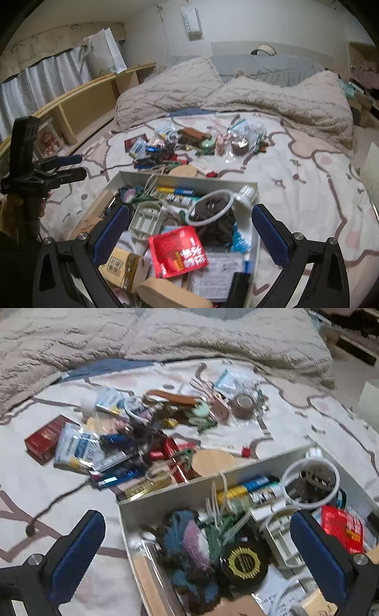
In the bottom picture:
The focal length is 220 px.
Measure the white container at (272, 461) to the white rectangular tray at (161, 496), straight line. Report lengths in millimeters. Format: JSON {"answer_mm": 157}
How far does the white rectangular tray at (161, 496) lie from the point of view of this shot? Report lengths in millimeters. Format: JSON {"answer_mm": 237}
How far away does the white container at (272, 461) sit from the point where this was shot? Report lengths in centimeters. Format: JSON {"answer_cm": 29.1}
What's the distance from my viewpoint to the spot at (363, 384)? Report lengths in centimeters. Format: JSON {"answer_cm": 70.4}
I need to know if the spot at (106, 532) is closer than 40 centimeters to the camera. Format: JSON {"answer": true}
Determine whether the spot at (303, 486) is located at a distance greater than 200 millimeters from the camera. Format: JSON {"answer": true}
